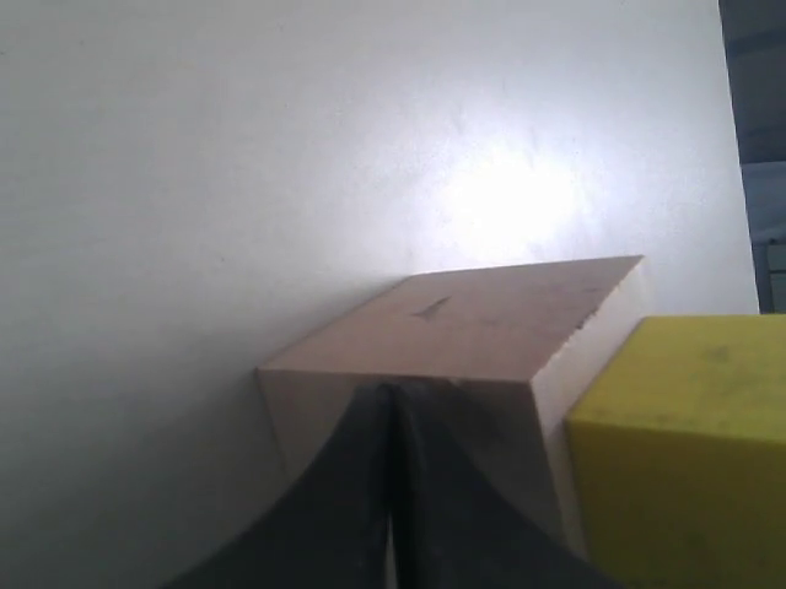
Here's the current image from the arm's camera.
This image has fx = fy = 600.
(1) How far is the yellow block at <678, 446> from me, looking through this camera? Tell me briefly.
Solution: Estimated at 10 centimetres.
